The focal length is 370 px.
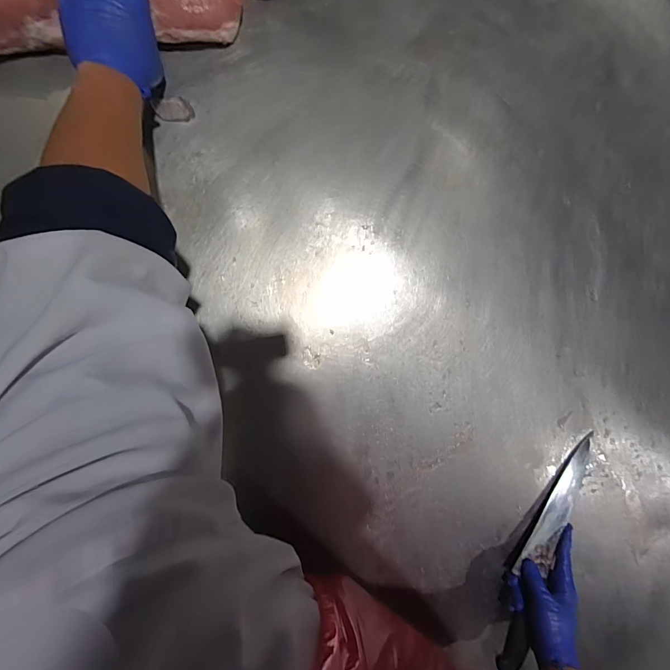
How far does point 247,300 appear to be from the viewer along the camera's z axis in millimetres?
496

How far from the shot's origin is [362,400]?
52.2 cm

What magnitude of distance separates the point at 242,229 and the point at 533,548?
2.046 feet

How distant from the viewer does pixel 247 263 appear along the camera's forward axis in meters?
0.495

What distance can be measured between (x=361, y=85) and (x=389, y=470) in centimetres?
53.3

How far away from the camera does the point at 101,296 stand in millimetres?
230

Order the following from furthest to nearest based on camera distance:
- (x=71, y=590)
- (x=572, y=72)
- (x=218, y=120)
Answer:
1. (x=572, y=72)
2. (x=218, y=120)
3. (x=71, y=590)

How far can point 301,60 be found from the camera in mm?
477

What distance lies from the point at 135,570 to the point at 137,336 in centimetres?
13.0

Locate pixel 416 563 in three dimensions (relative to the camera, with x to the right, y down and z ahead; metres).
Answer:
(0.122, 0.341, 0.545)

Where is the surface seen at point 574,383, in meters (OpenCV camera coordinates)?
(0.369, 0.074, 0.553)

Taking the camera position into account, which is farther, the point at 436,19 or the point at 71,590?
the point at 436,19

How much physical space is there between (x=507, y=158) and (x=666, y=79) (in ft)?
0.916

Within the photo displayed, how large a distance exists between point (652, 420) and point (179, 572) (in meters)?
0.711

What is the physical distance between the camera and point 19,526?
152 mm

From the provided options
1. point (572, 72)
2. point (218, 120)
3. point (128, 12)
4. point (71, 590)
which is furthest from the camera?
point (572, 72)

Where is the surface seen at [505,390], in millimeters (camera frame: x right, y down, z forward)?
(258, 83, 547)

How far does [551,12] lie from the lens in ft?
1.686

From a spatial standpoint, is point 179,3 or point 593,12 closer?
point 179,3

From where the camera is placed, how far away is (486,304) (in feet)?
1.747

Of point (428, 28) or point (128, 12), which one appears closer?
point (128, 12)

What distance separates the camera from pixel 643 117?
538 millimetres

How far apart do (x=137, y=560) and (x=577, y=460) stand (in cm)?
62.1
